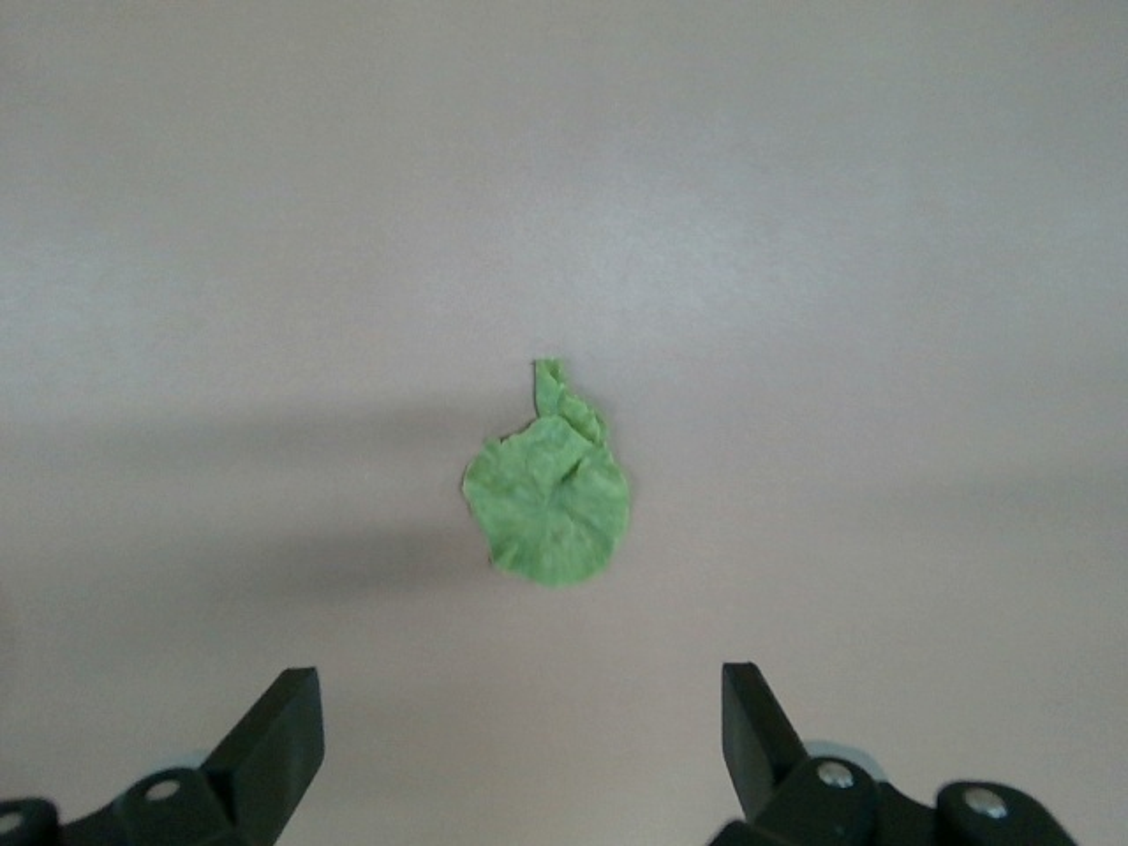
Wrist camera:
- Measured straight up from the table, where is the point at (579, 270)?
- 0.000 metres.
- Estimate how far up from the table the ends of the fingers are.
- 0.281 metres.
